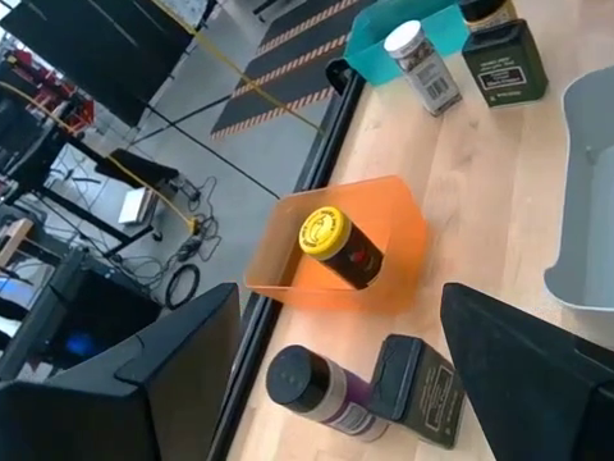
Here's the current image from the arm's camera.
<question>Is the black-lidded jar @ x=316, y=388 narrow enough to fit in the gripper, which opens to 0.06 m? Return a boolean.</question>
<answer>True</answer>
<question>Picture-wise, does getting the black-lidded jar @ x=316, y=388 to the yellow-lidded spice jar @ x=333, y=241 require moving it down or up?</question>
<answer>up</answer>
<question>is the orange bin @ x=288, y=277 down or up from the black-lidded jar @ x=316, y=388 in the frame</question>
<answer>up</answer>
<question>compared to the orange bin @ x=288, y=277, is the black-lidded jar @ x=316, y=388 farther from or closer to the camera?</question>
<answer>closer</answer>
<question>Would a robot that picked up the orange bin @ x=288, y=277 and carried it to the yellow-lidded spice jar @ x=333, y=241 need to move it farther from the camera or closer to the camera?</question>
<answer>closer</answer>
